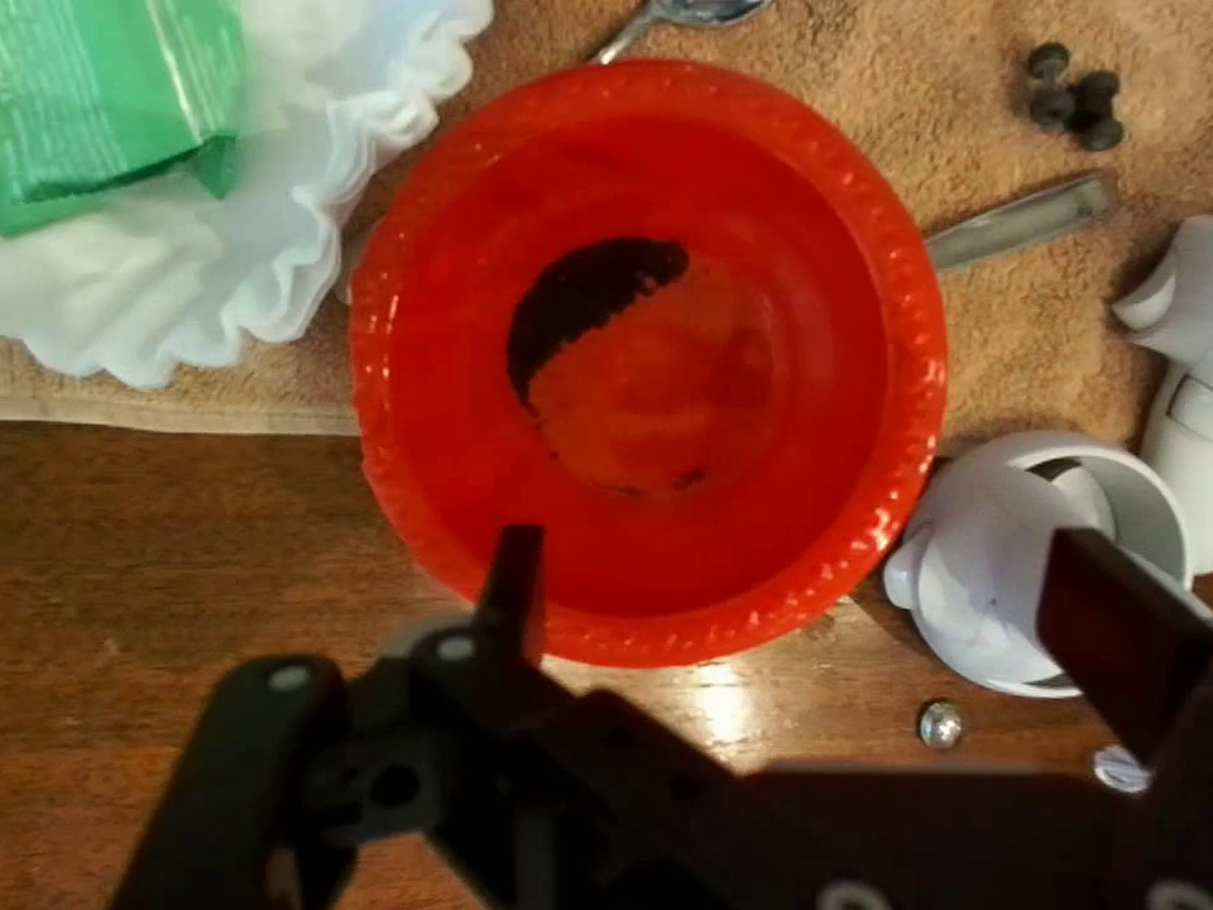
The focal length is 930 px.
[request] How far into the scene is the bowl seen at column 647, row 531, counting from the camera? Roughly is fine.
[reply] Roughly 0.27 meters
[request] How much is the width of the bowl seen at column 647, row 531? Roughly is fine.
[reply] Roughly 0.15 meters
